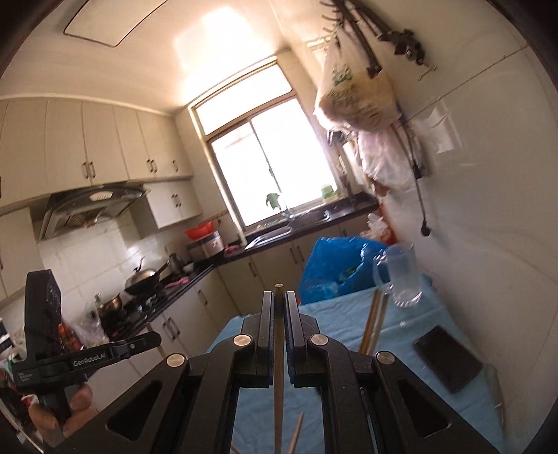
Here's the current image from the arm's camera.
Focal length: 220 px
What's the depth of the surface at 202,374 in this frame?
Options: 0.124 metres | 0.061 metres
0.061 metres
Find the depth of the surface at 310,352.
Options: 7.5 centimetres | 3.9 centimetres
7.5 centimetres
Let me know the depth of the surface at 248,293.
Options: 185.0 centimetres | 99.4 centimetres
185.0 centimetres
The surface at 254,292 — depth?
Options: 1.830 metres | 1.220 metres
1.830 metres
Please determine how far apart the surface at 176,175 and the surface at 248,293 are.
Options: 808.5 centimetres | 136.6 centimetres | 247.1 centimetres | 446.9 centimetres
136.6 centimetres
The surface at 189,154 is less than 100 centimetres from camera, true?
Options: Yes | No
No
